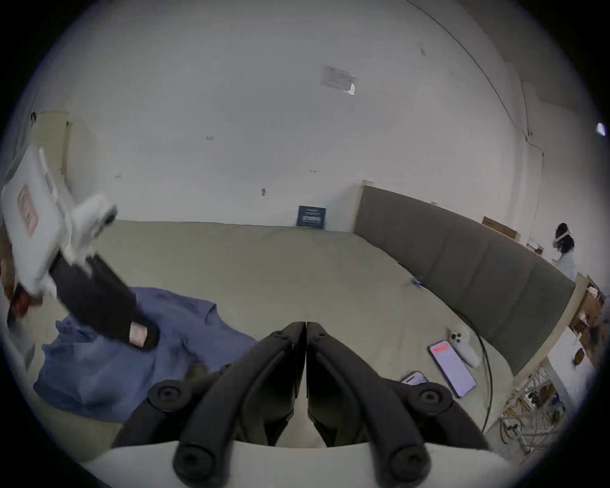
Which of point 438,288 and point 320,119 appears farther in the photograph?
point 320,119

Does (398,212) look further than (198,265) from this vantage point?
Yes

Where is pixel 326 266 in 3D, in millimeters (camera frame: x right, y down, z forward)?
(74, 77, 627)

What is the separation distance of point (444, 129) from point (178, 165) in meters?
2.061

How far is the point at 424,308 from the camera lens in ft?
1.428

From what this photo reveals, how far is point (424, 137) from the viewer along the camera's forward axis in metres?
1.066

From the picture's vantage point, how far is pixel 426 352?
30.7 centimetres

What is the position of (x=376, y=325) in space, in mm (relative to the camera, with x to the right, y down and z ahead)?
(171, 195, 383)

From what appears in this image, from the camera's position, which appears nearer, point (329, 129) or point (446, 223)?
point (446, 223)

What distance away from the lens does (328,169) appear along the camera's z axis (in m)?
1.014

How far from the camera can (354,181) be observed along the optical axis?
1.085 meters

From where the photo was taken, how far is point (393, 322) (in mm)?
391

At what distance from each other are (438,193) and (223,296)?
5.920 feet

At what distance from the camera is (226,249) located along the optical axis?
24.90 inches

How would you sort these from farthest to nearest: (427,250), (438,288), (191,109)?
(191,109) > (427,250) > (438,288)

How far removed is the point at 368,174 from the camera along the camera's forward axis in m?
1.089

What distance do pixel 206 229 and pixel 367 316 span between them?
30.67 inches

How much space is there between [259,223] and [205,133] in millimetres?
602

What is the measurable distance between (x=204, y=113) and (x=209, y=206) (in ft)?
1.732

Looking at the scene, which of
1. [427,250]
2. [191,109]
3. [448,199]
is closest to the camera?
[427,250]

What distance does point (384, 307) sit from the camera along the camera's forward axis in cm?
44.4

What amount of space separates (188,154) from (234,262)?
2.294 ft

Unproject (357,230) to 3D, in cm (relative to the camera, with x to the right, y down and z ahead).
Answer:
(31.1, -8.2, 103.7)
